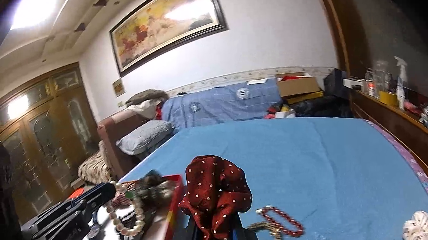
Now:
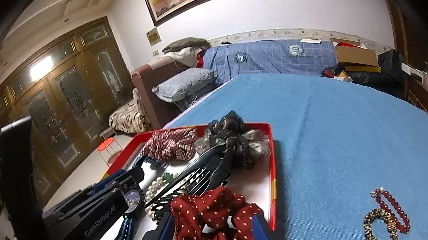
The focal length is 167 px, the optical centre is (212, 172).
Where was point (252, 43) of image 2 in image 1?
[204, 91]
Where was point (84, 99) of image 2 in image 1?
[55, 147]
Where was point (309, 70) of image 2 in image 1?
[255, 110]
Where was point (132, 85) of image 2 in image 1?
[98, 137]
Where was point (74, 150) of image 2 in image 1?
[47, 198]
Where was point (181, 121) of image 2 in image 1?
[131, 175]
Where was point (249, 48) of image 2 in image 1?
[201, 97]
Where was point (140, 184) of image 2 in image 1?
[98, 220]
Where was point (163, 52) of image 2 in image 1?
[126, 104]
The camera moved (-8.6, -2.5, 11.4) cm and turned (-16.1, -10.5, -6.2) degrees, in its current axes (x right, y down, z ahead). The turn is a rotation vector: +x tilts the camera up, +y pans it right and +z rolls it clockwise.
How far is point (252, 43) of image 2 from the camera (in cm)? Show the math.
Same point in image 1: (204, 91)
Lens distortion: too large to triangulate
Depth by eye ≈ 128.4 cm
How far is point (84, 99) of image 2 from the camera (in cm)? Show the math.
Same point in image 1: (55, 147)
Lens distortion: too large to triangulate
Depth by eye ≈ 229.2 cm
